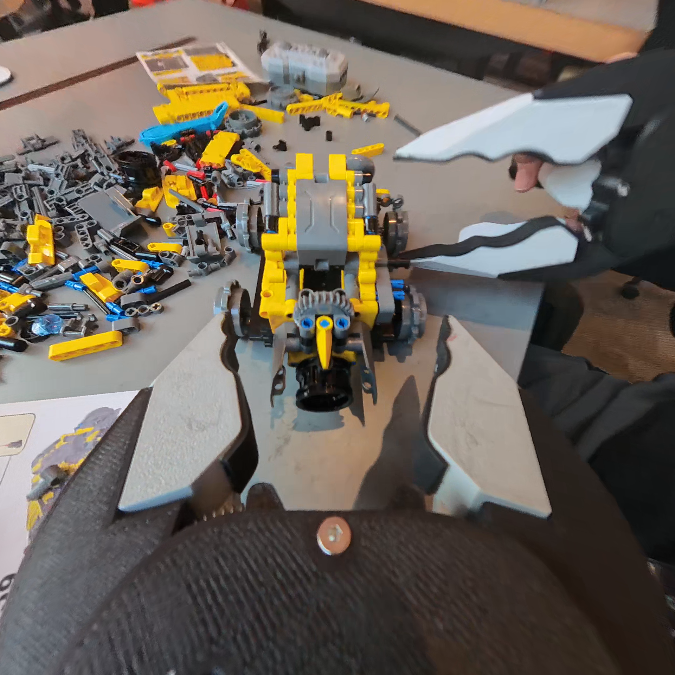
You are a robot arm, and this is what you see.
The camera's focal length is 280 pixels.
[request] Please report the distance between the lens and the point at (283, 104).
[reply] 13.6in.
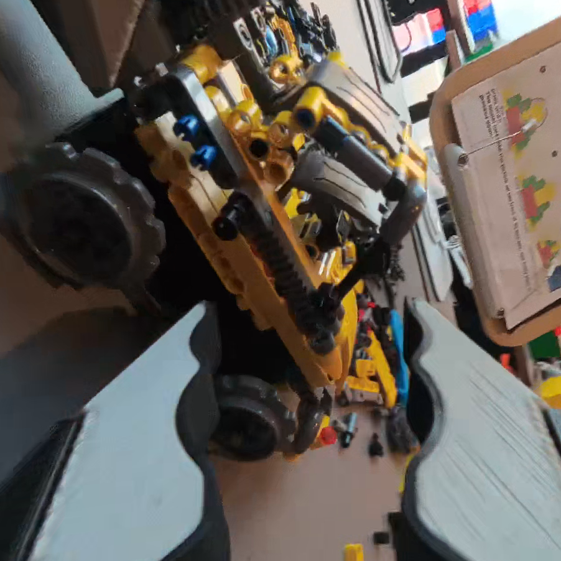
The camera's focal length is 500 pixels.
[request] Please report the distance between the lens and the point at (484, 461).
[reply] 3.0in.
